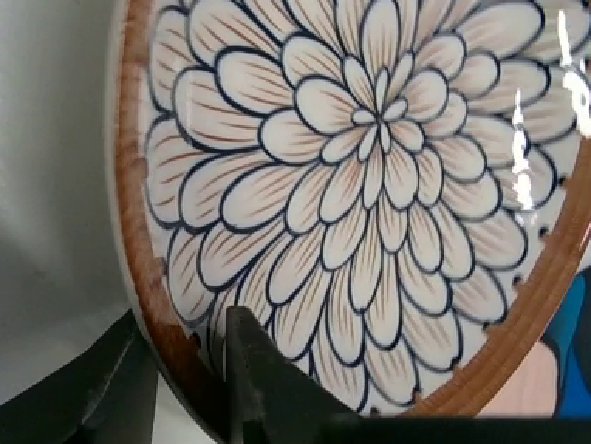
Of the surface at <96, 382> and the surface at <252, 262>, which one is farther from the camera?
the surface at <252, 262>
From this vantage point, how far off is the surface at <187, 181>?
14.4cm
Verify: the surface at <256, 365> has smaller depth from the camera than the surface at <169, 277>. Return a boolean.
true
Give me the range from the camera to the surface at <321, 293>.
18.4cm
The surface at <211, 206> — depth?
15.2cm
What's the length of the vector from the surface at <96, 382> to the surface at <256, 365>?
2.6cm
